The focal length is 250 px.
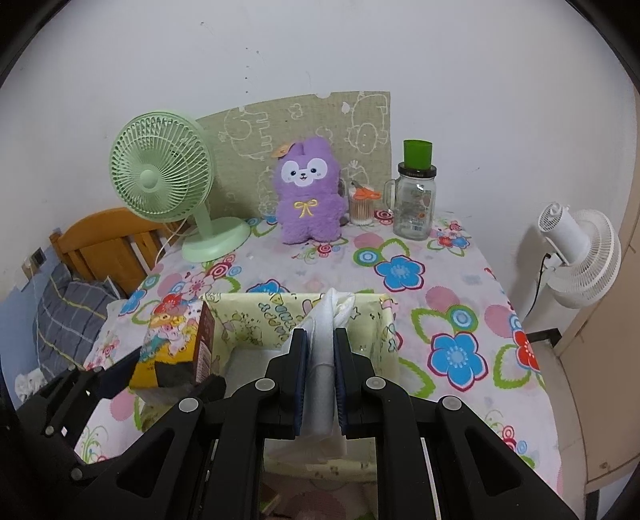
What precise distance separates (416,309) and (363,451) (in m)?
0.200

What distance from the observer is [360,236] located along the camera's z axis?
475 mm

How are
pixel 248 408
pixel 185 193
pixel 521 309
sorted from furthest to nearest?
pixel 521 309
pixel 185 193
pixel 248 408

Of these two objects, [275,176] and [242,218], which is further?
[242,218]

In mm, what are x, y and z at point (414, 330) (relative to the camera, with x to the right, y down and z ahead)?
(123, 72, 292)

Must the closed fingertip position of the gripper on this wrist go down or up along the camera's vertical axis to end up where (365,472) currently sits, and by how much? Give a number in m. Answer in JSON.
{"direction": "down", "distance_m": 0.077}

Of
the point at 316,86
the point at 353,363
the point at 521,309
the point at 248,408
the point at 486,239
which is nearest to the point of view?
the point at 248,408

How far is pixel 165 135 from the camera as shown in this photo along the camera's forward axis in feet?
0.929

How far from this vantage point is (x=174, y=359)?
0.120 m

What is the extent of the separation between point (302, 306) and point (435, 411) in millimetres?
172

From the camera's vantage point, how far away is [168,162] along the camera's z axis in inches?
12.07

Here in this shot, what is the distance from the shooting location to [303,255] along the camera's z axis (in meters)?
0.447

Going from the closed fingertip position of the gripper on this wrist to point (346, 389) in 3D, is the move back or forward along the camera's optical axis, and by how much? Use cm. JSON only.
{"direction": "back", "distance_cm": 5.4}

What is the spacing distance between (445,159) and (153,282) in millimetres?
699

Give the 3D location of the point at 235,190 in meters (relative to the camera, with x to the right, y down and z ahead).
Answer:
(-0.204, -0.208, 0.565)

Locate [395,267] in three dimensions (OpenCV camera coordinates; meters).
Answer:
(0.128, -0.011, 0.391)

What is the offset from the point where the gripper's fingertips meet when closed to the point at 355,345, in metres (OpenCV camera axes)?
(0.039, 0.040, 0.125)

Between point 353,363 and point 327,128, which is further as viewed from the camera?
point 327,128

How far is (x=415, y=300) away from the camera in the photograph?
33.0 cm

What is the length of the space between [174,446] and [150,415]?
148 mm

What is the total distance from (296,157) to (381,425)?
0.479 meters

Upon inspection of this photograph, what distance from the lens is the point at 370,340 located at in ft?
0.799

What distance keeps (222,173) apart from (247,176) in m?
0.067

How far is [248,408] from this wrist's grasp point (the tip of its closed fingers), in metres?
0.068

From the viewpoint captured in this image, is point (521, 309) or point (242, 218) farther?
point (521, 309)

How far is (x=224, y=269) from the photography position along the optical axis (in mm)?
446

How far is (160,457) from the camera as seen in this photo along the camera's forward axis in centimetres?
4.5
